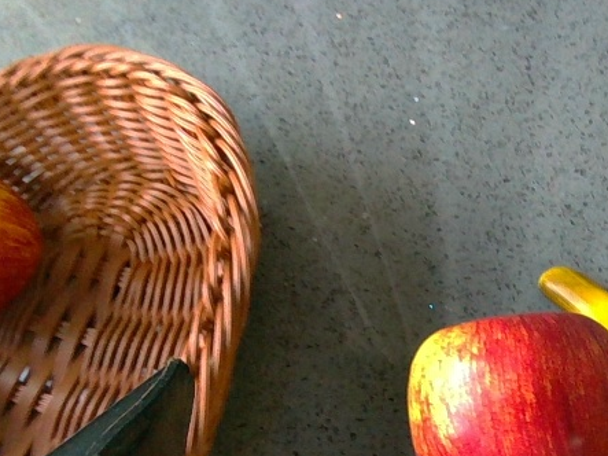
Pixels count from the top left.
How far are the tips of the gripper jaws from the wicker basket near 124,154?
A. 15 cm B. 40 cm C. 66 cm D. 25 cm
D
